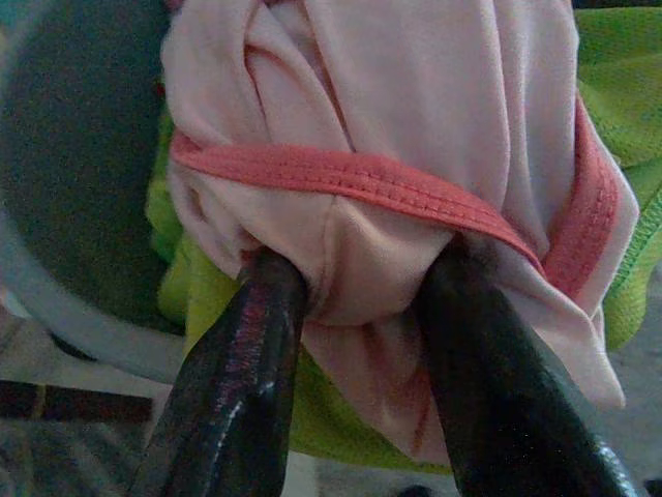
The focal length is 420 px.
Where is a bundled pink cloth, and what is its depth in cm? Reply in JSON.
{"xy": [353, 134], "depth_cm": 8.7}
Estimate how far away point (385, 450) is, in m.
0.101
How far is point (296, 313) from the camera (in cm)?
7.6
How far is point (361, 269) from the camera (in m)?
0.082
